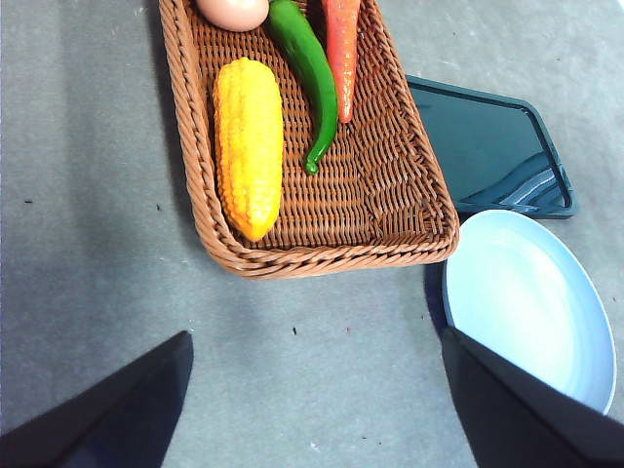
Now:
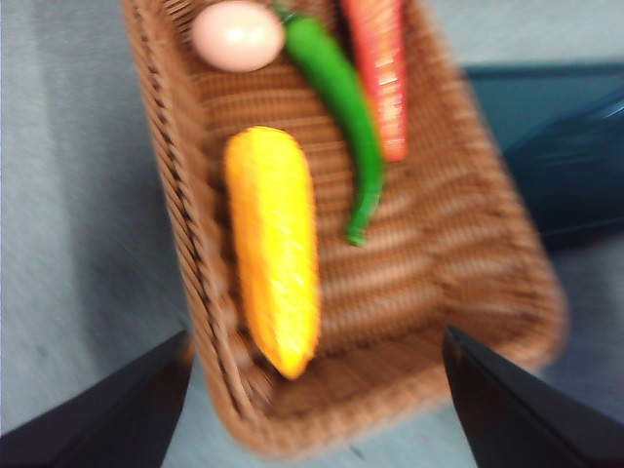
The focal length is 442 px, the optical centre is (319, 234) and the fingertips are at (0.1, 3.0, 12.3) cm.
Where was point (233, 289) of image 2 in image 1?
[216, 169]
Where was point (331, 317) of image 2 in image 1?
[285, 222]
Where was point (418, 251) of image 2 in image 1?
[357, 190]
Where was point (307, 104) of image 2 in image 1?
[278, 68]
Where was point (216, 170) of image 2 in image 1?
[205, 92]
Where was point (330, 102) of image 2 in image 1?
[298, 66]
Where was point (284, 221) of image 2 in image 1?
[263, 123]
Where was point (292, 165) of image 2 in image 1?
[272, 87]
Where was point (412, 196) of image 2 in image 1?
[356, 150]
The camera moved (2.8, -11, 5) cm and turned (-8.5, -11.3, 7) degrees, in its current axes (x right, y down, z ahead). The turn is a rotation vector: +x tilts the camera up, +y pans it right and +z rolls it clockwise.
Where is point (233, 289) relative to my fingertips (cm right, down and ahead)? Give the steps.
In image 1: (216, 169)
Lens distortion: small
With the camera's turn undone = (216, 169) rotated by (8.5, 11.3, -7) degrees = (292, 111)
Shift in y = 111 - 289 = -178 px
Pixels from centre = 111 - 234 = -123 px
Depth = (focal length * move down - pixels from centre * move ahead) / shift = (442 * (-11) - (-123) * 5) / (-178) = (-4862 - (-615)) / (-178) = -4247 / (-178) = 23.9 cm
Right of the camera = (x - centre x) * depth / focal length = (233 - 319) * 23.9 / 442 = -4.7 cm
Down from the camera = (y - centre y) * depth / focal length = (289 - 234) * 23.9 / 442 = 3.0 cm
Offset = (right, down, depth) - fingertips = (-4.7, 3.0, 23.9) - (0.1, 3.0, 12.3) = (-4.8, 0.0, 11.6) cm
Would closing now pinch that exact spot? no
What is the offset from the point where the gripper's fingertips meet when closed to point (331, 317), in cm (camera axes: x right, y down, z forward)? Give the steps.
In image 1: (285, 222)
Lens distortion: small
With the camera's turn undone = (285, 222) rotated by (8.5, 11.3, -7) degrees = (367, 154)
Shift in y = 154 - 317 = -163 px
Pixels from centre = 154 - 234 = -80 px
Depth = (focal length * move down - pixels from centre * move ahead) / shift = (442 * (-11) - (-80) * 5) / (-163) = (-4862 - (-400)) / (-163) = -4462 / (-163) = 27.4 cm
Right of the camera = (x - centre x) * depth / focal length = (331 - 319) * 27.4 / 442 = 0.7 cm
Down from the camera = (y - centre y) * depth / focal length = (317 - 234) * 27.4 / 442 = 5.1 cm
Offset = (right, down, depth) - fingertips = (0.7, 5.1, 27.4) - (0.1, 3.0, 12.3) = (0.6, 2.1, 15.1) cm
Would closing now pinch that exact spot? no
